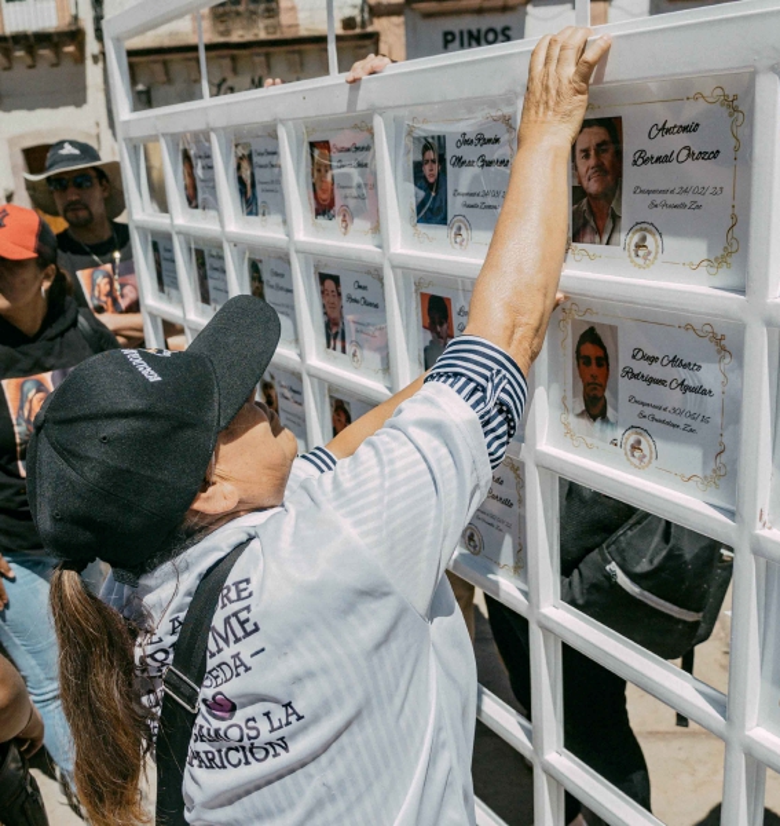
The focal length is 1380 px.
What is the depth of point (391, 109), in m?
1.64
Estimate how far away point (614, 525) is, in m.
1.66
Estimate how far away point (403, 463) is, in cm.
127.0
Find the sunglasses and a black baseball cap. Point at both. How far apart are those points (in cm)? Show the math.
Sunglasses: at (70, 182), depth ~ 345.4 cm
Black baseball cap: at (141, 437), depth ~ 131.9 cm
Offset in the image plane ~ 82.1 cm
Depth offset = 345.4 - 131.9 = 213.5 cm
Straight-line distance = sqrt(offset in the image plane**2 + depth offset**2) = sqrt(82.1**2 + 213.5**2) = 228.7 cm
